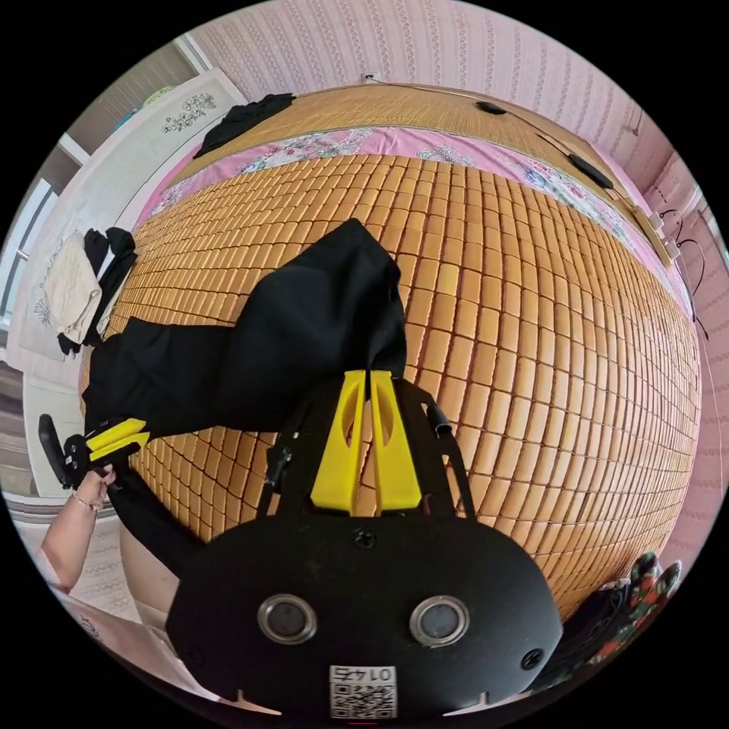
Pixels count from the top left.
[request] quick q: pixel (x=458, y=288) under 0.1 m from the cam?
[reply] Nope.
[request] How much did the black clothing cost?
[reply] Can't tell from a photo
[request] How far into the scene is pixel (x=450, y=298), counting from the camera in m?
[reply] 0.182 m from the camera.
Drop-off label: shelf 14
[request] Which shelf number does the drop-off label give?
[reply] The label gives shelf 14.
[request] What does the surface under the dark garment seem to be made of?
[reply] Small bamboo or wooden tiles
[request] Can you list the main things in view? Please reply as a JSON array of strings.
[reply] ["black garment", "tiled mat", "gripper with yellow fingers", "second gripper with yellow fingers", "person's arm", "folded cream cloth", "pink floral sheet", "patterned pink wall", "cables"]
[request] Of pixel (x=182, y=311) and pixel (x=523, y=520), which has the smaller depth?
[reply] Pretty sure it's pixel (x=523, y=520).
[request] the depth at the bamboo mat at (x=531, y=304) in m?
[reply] Looks like 0.169 m.
